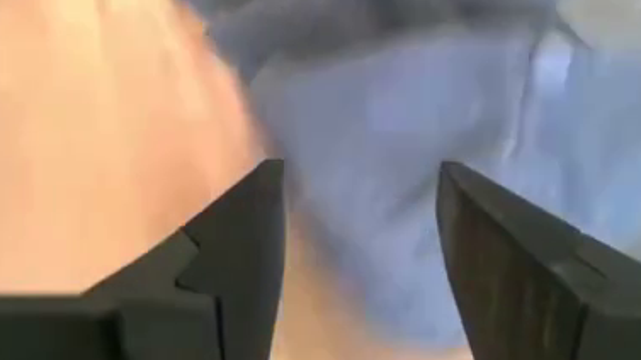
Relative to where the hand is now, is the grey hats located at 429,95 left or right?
right
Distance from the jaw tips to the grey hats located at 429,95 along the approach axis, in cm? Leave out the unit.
9.7
